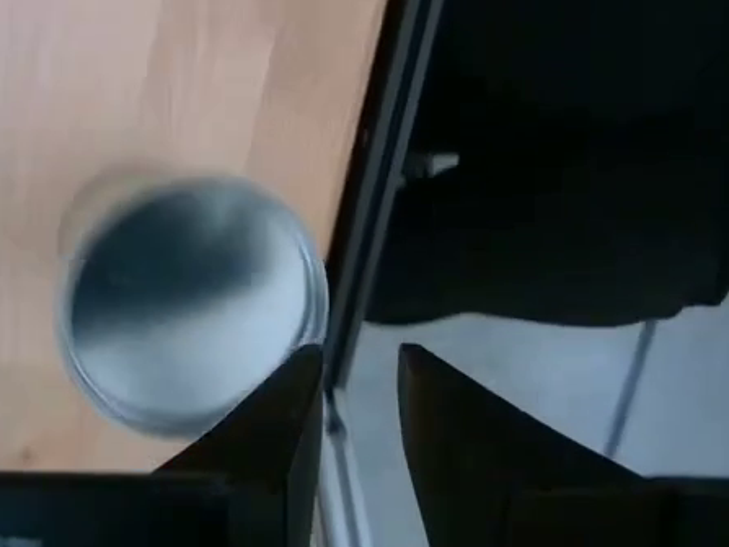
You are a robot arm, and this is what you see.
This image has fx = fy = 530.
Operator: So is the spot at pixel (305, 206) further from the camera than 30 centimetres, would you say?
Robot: no
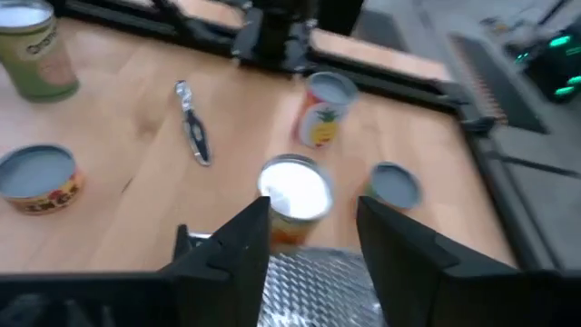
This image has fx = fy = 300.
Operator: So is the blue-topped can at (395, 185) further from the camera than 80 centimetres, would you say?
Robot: no
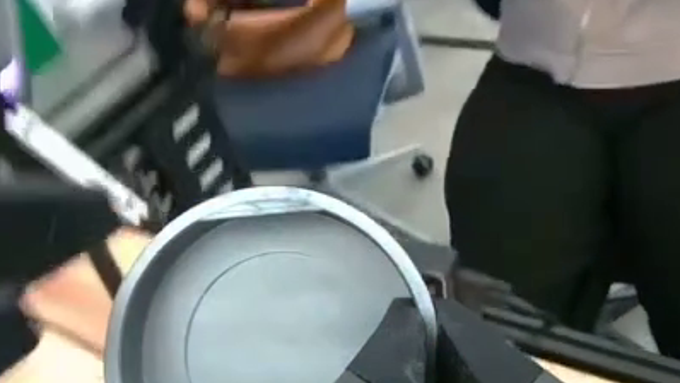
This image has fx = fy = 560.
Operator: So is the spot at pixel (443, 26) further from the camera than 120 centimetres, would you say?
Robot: yes
